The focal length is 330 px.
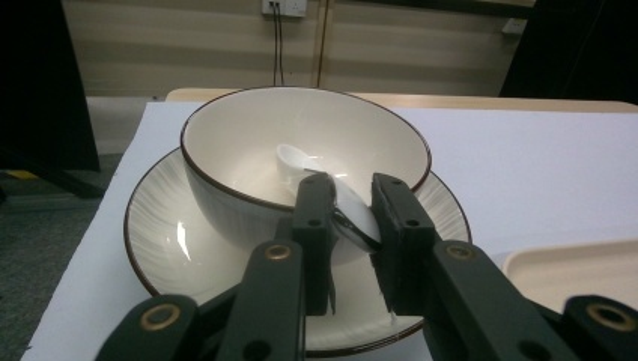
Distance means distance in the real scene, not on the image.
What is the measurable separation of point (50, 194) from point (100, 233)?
1.229m

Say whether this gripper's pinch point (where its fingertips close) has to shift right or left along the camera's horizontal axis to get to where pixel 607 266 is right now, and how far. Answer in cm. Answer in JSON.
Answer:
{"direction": "right", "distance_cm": 17.3}

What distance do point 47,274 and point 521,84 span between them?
1719mm

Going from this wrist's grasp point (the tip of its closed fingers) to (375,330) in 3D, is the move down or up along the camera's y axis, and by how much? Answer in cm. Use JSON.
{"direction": "down", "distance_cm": 5.5}

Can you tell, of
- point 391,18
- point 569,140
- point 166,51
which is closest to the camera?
point 569,140

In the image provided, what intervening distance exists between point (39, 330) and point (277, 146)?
13.7 centimetres

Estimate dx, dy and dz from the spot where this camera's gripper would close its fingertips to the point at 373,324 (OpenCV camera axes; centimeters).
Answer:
(1.5, 5.6, 3.1)

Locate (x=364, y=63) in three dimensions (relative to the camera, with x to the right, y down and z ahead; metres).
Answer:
(0.202, -0.520, 1.449)

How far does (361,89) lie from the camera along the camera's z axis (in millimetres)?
1518

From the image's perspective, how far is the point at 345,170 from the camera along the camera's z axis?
0.645 ft

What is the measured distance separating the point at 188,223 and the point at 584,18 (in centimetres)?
149.3

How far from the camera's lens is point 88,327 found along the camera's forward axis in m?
0.143

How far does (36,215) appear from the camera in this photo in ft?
3.416

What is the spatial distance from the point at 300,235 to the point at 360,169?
12.4 cm

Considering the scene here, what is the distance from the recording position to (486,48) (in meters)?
1.530

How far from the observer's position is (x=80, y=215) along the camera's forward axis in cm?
106.5

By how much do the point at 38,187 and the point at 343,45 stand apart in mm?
1269

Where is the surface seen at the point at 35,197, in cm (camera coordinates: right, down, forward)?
(-96.5, 5.8, 110.0)

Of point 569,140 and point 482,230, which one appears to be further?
point 569,140

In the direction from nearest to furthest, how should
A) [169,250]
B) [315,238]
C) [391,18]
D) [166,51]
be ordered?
1. [315,238]
2. [169,250]
3. [166,51]
4. [391,18]

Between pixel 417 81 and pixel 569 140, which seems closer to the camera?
pixel 569 140

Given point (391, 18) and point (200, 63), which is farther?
point (391, 18)

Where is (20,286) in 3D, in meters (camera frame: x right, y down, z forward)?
(-0.780, 0.276, 0.846)

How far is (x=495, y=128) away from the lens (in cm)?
37.1

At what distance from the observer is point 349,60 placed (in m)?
1.429

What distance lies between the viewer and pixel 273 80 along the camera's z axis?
1.353 metres

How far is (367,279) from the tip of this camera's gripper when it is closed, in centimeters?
7.5
